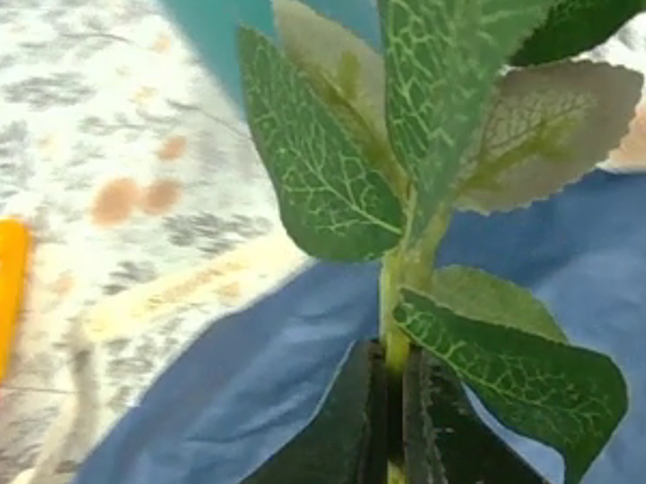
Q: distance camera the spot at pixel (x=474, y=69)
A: 3.7in.
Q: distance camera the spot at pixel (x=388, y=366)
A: 5.1in.
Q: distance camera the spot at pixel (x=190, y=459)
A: 18.9in.
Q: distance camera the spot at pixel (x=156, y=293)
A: 23.9in.
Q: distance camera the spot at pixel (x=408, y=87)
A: 4.2in.
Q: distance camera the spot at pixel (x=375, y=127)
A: 4.8in.
